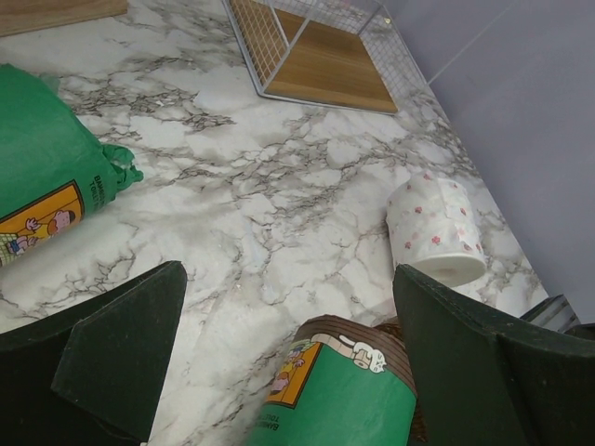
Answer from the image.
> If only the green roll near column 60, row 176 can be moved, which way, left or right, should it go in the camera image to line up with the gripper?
Right
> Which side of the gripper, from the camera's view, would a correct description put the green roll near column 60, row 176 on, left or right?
Left
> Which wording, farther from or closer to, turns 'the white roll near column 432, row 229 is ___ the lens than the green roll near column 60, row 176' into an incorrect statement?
Closer to
